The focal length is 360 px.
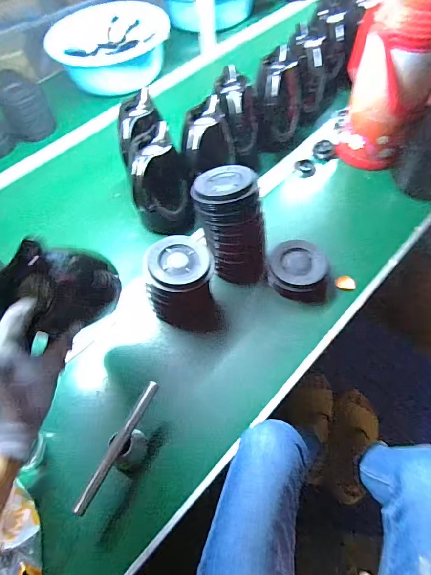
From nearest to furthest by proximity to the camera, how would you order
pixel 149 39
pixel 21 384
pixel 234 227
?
1. pixel 21 384
2. pixel 234 227
3. pixel 149 39

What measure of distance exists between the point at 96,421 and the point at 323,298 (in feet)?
1.573

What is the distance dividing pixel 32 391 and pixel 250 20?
157.6 centimetres

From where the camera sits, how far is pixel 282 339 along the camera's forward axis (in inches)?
27.82

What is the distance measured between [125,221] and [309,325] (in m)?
0.564

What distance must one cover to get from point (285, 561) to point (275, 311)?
396mm

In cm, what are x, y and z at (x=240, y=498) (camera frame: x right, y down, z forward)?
(3.3, 27.9, 47.2)

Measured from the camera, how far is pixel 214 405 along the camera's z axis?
0.647 m

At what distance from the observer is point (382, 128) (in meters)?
0.825

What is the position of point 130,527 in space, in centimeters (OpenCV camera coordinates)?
(-12.9, 36.2, 54.0)

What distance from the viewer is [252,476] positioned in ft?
1.566

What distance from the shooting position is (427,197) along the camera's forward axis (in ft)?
2.712

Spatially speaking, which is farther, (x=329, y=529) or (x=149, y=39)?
(x=149, y=39)

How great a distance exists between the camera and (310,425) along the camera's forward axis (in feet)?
2.999

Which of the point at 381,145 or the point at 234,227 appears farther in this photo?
the point at 381,145

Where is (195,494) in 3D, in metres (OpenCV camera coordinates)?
(-0.030, 0.317, 0.549)

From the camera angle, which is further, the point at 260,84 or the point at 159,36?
the point at 159,36

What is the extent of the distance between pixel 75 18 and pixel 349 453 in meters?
1.546

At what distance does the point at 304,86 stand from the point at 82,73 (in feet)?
2.351

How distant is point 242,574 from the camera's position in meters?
0.435

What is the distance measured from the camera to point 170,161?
73.7 cm

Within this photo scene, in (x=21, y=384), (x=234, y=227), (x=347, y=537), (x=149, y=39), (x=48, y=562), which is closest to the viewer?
(x=21, y=384)

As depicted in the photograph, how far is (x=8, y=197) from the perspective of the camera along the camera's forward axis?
940 millimetres
